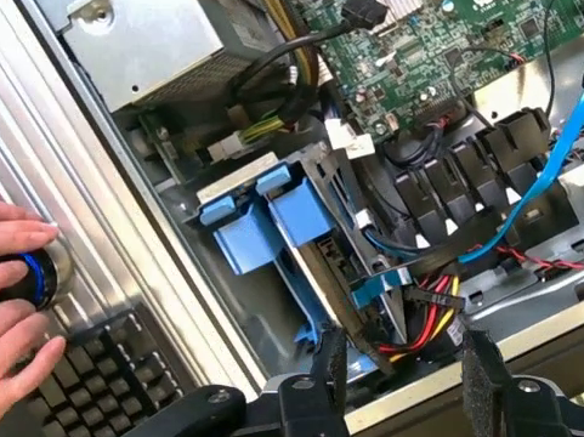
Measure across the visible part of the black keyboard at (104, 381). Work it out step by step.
Real size ≈ 12.2 cm
Opposite edges: (43, 421), (166, 342)
Apparent size = √((166 - 43)² + (421 - 342)²) = 146 px
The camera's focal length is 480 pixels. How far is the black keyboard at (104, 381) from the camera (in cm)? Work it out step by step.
Depth = focal length × real size / apparent size = 480 × 12.2 / 146 = 40.1 cm
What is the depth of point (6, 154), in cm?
40.1
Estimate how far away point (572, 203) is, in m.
0.29
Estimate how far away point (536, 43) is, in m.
0.35
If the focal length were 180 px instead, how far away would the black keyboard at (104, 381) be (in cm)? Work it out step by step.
Depth = focal length × real size / apparent size = 180 × 12.2 / 146 = 15.0 cm
